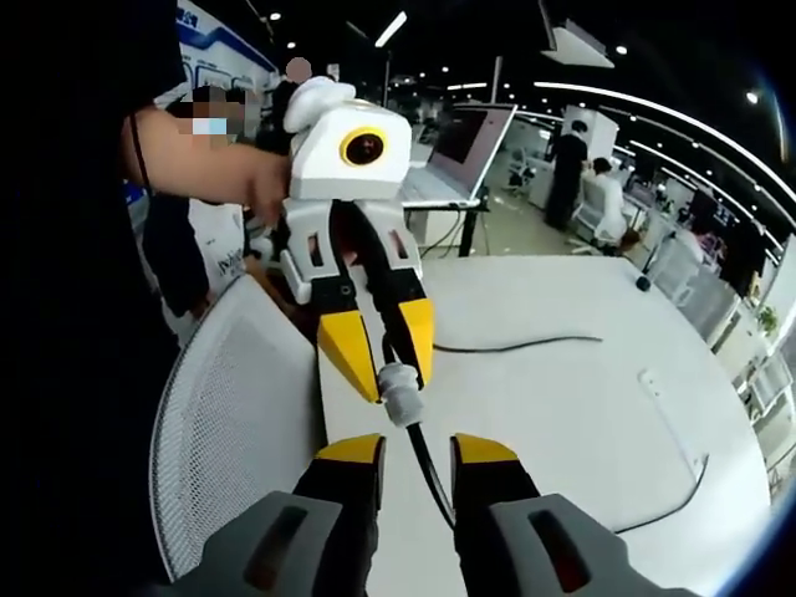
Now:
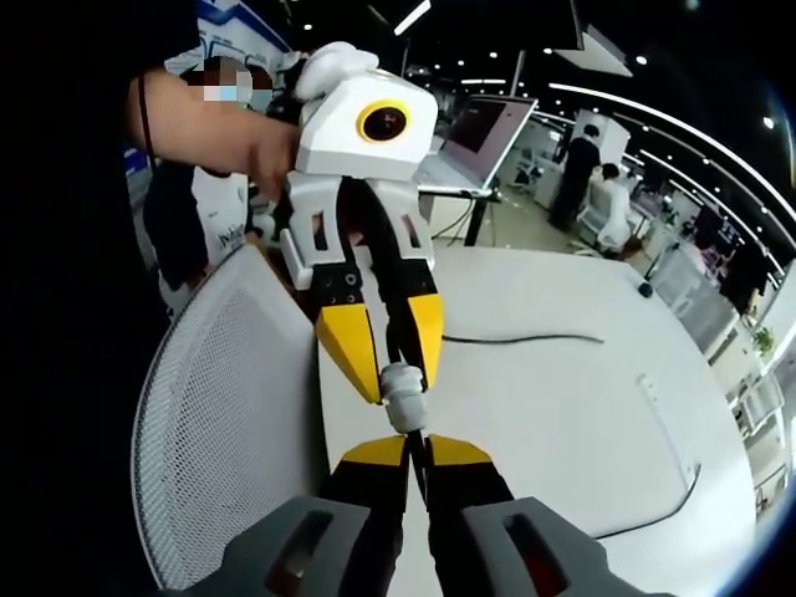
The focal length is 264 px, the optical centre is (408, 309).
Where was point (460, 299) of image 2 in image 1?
[456, 309]
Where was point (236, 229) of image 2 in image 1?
[235, 254]
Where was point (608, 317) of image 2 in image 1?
[606, 314]
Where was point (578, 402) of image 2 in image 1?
[579, 402]
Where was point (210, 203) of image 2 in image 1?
[207, 231]
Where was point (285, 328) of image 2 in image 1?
[288, 352]
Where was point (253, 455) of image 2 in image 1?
[264, 471]
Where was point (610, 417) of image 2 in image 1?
[612, 414]
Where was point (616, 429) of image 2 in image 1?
[619, 425]
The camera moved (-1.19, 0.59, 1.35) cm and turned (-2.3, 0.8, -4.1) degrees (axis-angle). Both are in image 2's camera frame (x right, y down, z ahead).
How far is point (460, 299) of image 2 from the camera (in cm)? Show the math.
In image 1: (456, 309)
Lens distortion: small
Without the rotation = (456, 309) rotated by (2.3, -0.8, 4.1) degrees = (452, 302)
Disparity in x = 452 - 460 = -8 px, too small to triangulate
Depth by eye: about 46.6 cm
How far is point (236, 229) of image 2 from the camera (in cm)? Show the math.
In image 1: (235, 254)
Lens distortion: too large to triangulate
Depth by eye: about 55.1 cm
